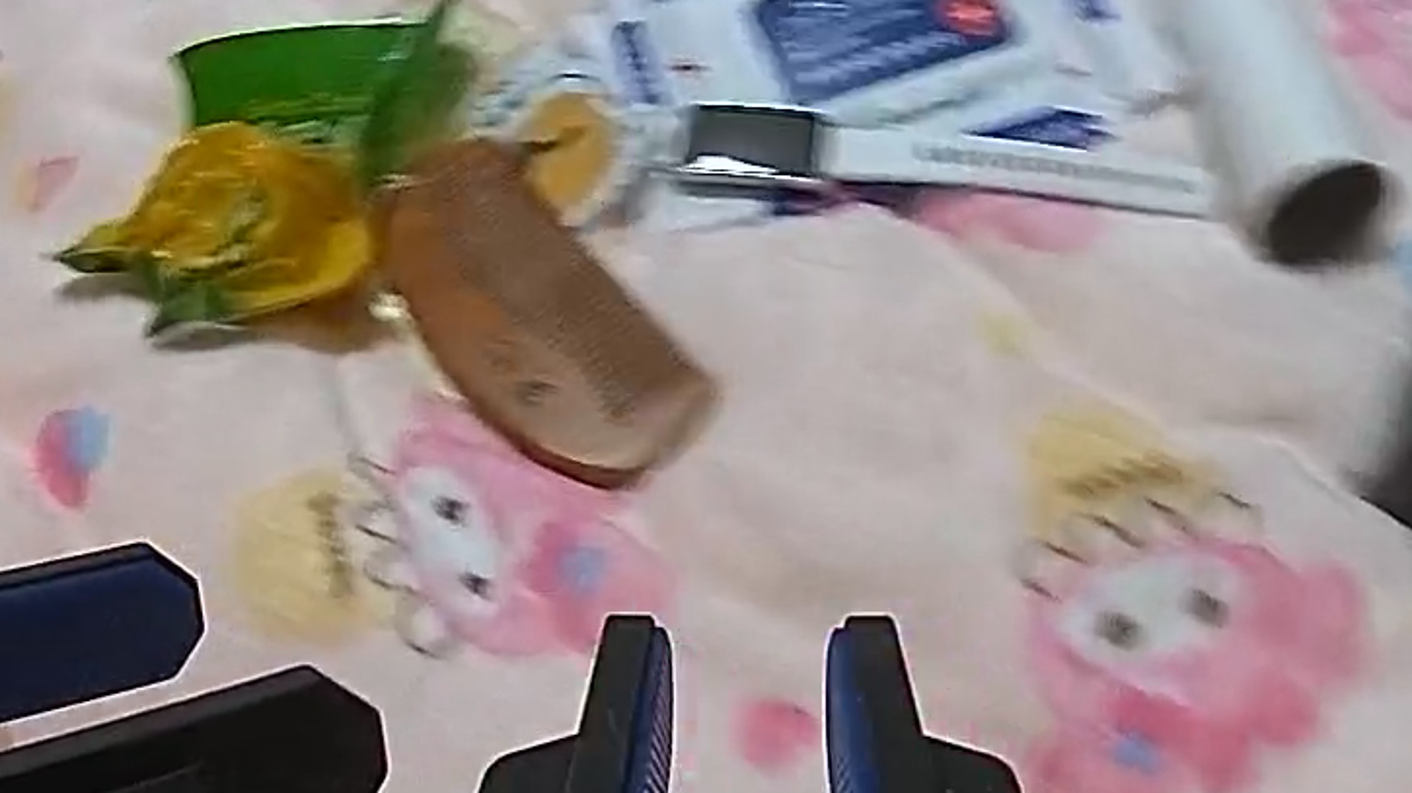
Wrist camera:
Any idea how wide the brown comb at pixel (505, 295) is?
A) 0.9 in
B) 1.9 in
B) 1.9 in

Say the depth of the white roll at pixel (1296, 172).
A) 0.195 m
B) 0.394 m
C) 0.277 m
C) 0.277 m

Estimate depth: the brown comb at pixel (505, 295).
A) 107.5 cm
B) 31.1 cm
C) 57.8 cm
B) 31.1 cm

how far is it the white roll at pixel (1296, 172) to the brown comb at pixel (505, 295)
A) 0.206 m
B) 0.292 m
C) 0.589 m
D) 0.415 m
A) 0.206 m

